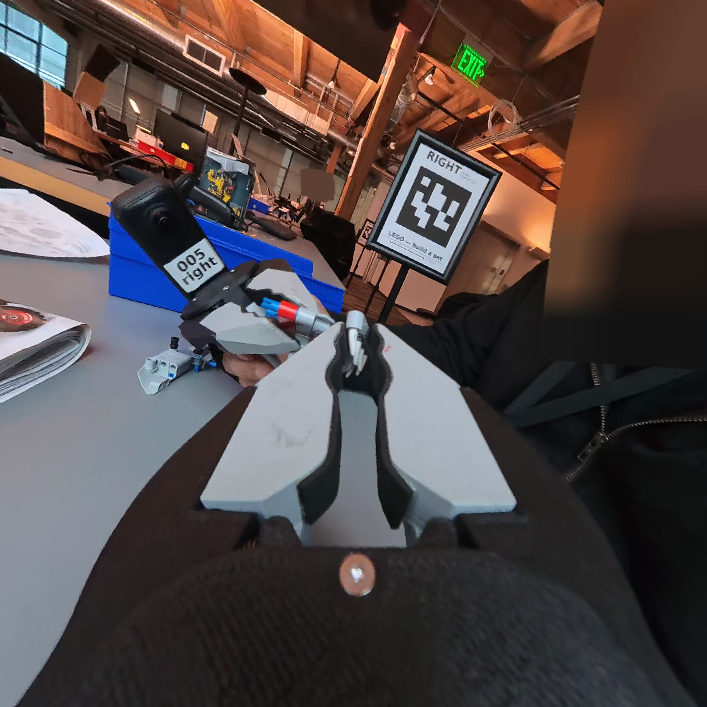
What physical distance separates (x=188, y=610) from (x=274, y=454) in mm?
32

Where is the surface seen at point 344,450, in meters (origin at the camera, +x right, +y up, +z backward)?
(-0.008, -0.088, -0.282)

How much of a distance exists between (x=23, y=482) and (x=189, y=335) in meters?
0.11

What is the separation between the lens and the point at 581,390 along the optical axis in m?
0.29

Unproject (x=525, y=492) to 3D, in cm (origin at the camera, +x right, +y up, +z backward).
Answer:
(3.6, -2.9, -6.5)

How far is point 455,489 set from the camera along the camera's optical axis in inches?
2.60

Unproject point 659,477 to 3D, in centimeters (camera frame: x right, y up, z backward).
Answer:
(21.8, -8.9, -21.7)

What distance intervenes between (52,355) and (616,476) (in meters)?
0.44

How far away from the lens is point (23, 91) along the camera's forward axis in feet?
2.21

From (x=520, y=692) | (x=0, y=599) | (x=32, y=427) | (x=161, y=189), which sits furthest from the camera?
(x=161, y=189)

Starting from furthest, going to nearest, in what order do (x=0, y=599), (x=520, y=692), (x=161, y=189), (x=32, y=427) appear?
(x=161, y=189) → (x=32, y=427) → (x=0, y=599) → (x=520, y=692)

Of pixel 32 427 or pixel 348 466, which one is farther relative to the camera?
pixel 348 466

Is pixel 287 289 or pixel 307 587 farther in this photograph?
pixel 287 289

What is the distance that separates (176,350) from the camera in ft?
0.97

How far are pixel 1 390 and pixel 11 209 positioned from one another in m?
0.46

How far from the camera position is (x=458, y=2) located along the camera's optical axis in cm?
304.3

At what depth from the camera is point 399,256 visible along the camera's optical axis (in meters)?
0.83

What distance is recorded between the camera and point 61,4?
183.10 inches

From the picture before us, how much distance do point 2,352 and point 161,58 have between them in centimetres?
728.1

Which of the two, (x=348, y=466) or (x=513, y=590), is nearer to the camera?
(x=513, y=590)

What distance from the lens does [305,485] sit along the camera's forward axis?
6.8cm

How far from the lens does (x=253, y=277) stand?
0.811 ft
